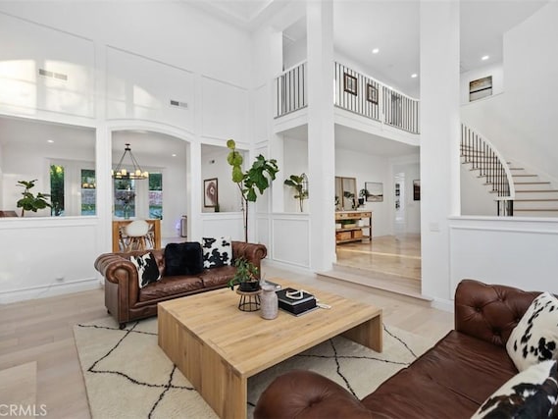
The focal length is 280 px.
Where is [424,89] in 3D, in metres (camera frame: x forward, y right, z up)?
(3.51, 1.80, 1.49)

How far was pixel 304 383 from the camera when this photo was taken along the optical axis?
3.82ft

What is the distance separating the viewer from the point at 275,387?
1.16m

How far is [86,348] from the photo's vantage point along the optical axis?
8.25 feet

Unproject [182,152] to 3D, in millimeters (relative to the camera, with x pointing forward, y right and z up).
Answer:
(8512, -2869, 1700)

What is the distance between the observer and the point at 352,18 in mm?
6349

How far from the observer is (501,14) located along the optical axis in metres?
6.16

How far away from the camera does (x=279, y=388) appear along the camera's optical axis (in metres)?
1.15

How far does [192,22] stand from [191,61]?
0.79 metres

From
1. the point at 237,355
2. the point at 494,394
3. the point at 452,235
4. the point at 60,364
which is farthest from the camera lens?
the point at 452,235

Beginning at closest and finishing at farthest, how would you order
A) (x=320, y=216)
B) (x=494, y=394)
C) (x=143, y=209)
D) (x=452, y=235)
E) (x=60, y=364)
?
1. (x=494, y=394)
2. (x=60, y=364)
3. (x=452, y=235)
4. (x=320, y=216)
5. (x=143, y=209)

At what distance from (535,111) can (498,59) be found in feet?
9.33

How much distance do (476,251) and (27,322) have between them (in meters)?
5.01

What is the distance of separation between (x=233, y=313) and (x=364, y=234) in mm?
6818

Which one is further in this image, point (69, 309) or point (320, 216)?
point (320, 216)

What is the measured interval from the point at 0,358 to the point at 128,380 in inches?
51.8

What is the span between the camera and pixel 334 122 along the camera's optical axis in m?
5.48

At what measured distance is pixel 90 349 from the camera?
2.50 m

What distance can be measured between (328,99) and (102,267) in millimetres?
4137

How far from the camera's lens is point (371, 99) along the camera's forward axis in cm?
730

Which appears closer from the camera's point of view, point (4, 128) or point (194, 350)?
point (194, 350)

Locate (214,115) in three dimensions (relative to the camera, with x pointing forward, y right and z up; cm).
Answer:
(590, -134, 195)

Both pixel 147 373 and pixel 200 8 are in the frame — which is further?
pixel 200 8
